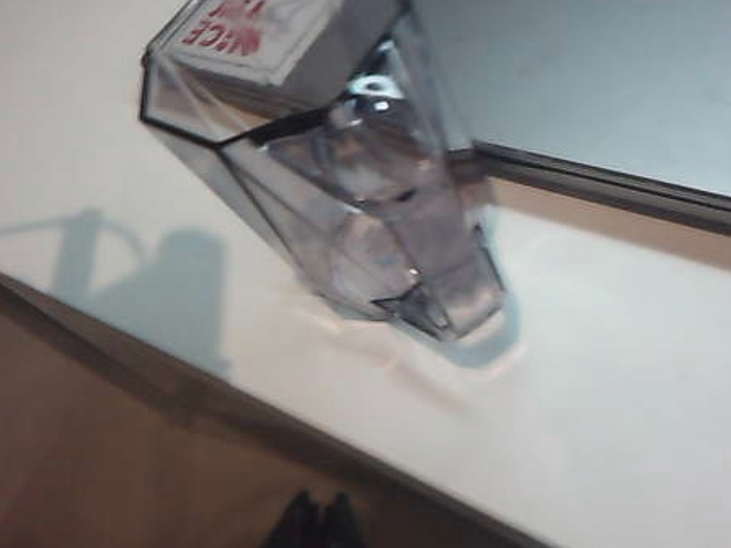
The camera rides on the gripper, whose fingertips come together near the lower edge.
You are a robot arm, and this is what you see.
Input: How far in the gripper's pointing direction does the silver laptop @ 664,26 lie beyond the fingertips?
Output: 7.8 inches
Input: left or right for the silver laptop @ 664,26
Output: right
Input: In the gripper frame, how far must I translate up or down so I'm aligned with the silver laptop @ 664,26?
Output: up 0.3 inches
